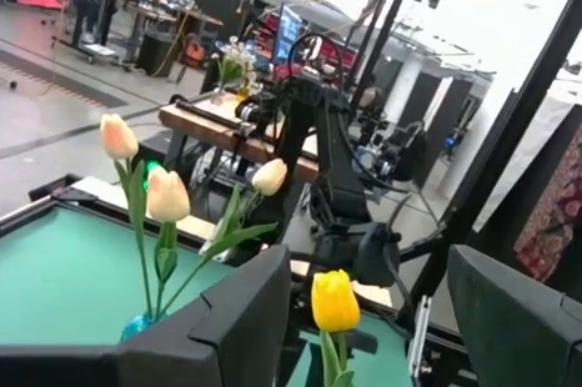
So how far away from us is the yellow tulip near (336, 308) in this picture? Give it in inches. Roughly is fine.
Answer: roughly 12 inches
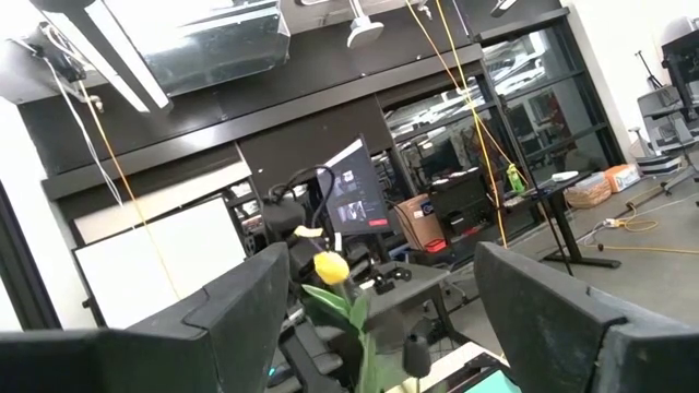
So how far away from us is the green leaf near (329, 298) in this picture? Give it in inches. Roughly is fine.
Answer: roughly 19 inches
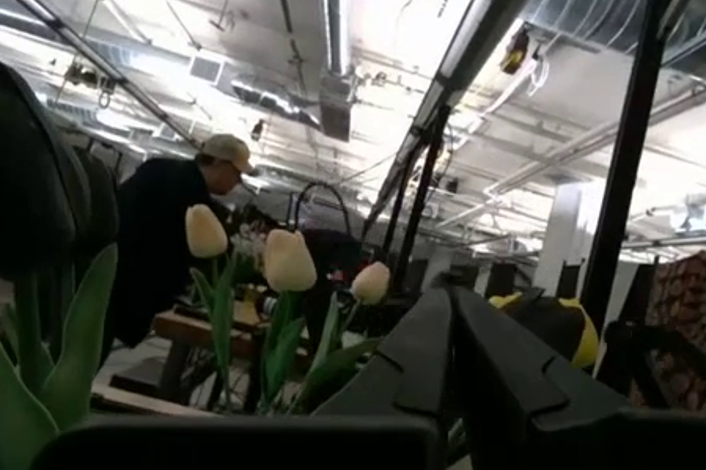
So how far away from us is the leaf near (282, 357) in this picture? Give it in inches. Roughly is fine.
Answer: roughly 15 inches
